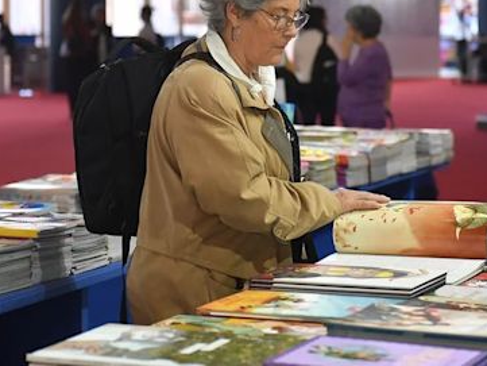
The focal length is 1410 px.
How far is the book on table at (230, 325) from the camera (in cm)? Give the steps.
Edges: (159, 322), (327, 331)
Actual size: about 27.9 cm
Apparent size = sqrt((327 - 159)^2 + (331 - 322)^2) = 168 px
Distance = focal length * actual size / apparent size = 1410 * 27.9 / 168 = 234.2 cm
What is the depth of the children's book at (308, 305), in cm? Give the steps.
Edges: (197, 311), (396, 300)
Actual size: about 35.4 cm
Apparent size = sqrt((396 - 197)^2 + (311 - 300)^2) = 199 px
Distance = focal length * actual size / apparent size = 1410 * 35.4 / 199 = 250.8 cm
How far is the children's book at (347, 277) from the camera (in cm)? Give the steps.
Edges: (264, 274), (442, 284)
Actual size: about 34.3 cm
Apparent size = sqrt((442 - 264)^2 + (284 - 274)^2) = 178 px
Distance = focal length * actual size / apparent size = 1410 * 34.3 / 178 = 271.7 cm
